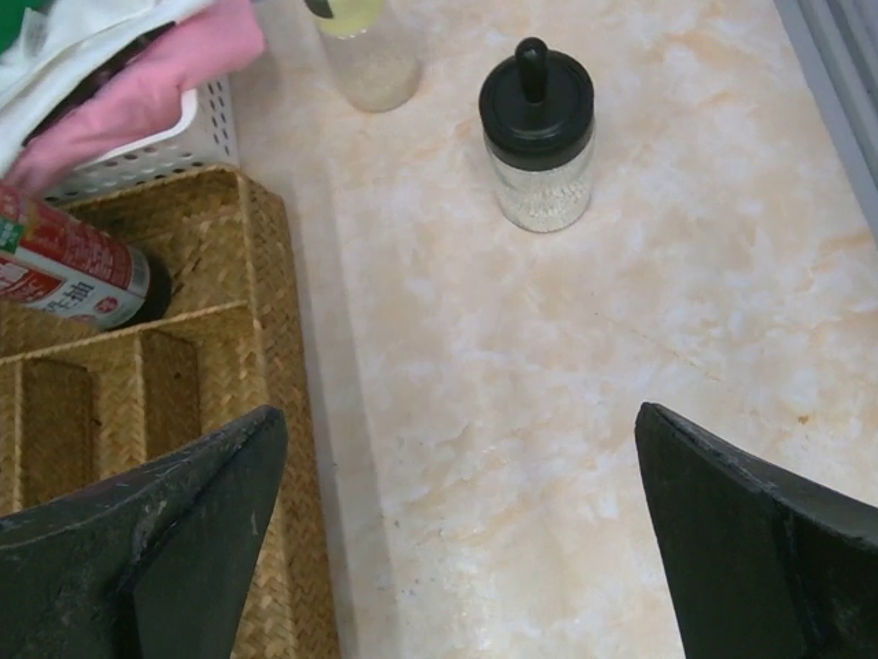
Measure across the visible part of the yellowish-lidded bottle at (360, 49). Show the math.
Actual size ≈ 6.1 cm
Opposite edges: (329, 62), (409, 30)
Apparent size = sqrt((409 - 329)^2 + (62 - 30)^2) = 86 px
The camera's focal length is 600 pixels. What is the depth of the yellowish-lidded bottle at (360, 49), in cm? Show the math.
Depth = focal length * actual size / apparent size = 600 * 6.1 / 86 = 42.6 cm
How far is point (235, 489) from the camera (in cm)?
11.5
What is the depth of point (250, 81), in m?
0.48
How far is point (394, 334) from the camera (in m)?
0.41
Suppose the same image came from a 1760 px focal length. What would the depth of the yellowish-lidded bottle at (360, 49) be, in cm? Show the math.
Depth = focal length * actual size / apparent size = 1760 * 6.1 / 86 = 124.8 cm
